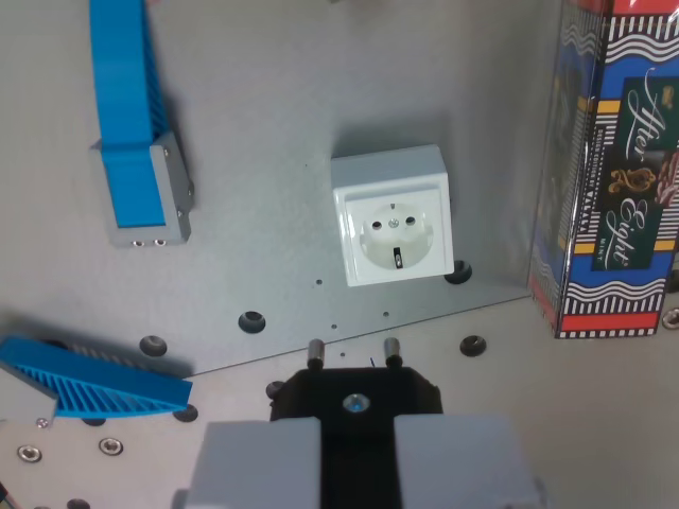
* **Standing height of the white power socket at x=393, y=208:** 2 inches
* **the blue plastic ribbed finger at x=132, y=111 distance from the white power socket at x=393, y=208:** 6 inches
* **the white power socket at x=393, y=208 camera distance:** 13 inches
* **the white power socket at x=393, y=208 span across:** 2 inches
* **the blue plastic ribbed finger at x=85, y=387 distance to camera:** 16 inches
